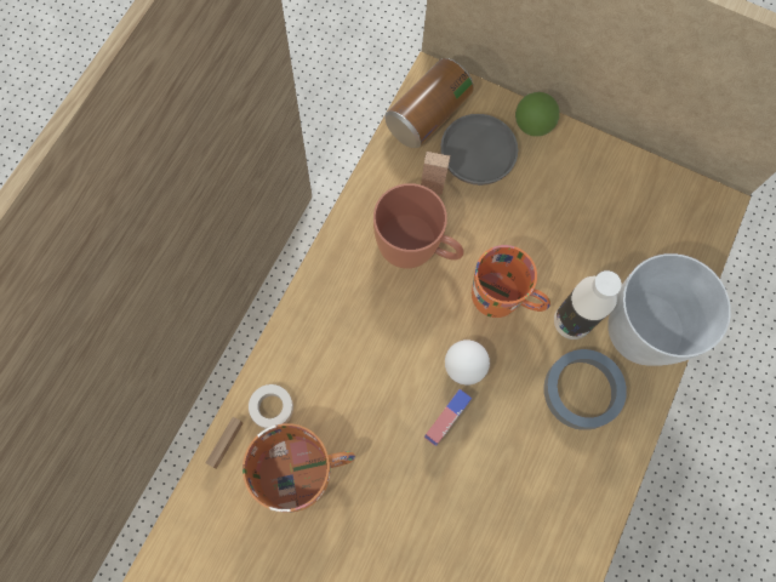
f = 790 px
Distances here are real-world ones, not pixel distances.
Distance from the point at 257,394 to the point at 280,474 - 0.10 m
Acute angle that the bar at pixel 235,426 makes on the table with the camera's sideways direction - 62°
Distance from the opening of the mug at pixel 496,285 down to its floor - 0.08 m
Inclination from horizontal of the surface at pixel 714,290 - 87°
